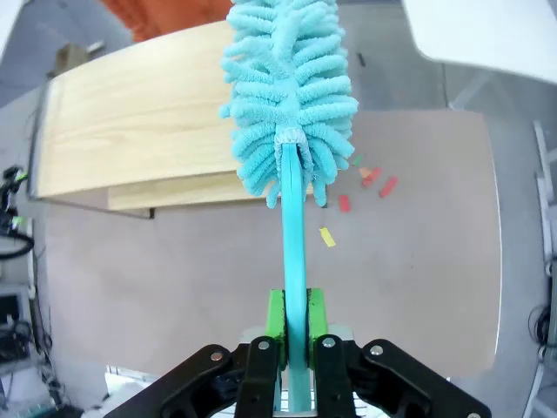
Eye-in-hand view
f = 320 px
Looking at the spot at x=63, y=380 and the spot at x=110, y=250, the camera sits closer to the spot at x=110, y=250.
Of the spot at x=79, y=326 and the spot at x=520, y=87, the one with the larger depth is the spot at x=520, y=87.
Out of the spot at x=268, y=250 and the spot at x=505, y=183, closest to the camera is the spot at x=268, y=250.
The distance of the spot at x=268, y=250 from the spot at x=505, y=183 is about 133.7 cm.
